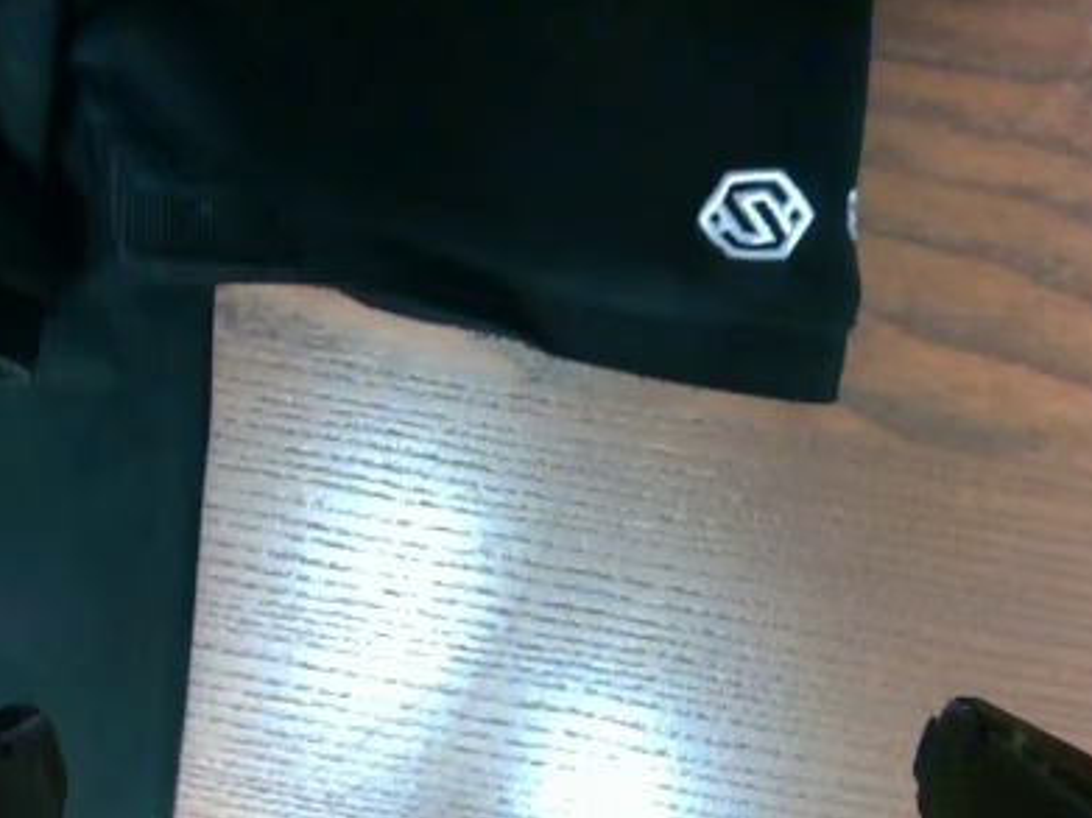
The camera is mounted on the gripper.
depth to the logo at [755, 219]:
16.3 centimetres
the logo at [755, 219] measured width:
1.8 centimetres
